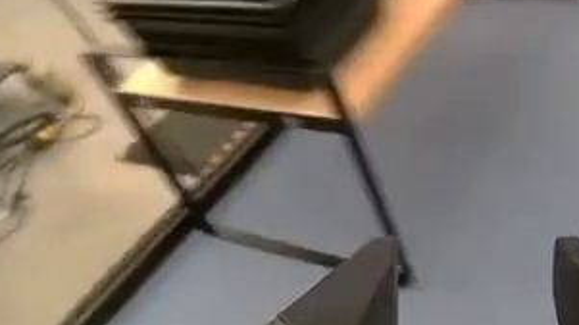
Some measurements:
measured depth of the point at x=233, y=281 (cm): 49.9
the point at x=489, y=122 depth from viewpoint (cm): 52.9
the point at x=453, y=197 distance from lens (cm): 47.7
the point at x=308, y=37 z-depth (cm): 33.8
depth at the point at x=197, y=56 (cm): 39.1
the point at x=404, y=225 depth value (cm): 47.5
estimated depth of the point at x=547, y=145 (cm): 48.0
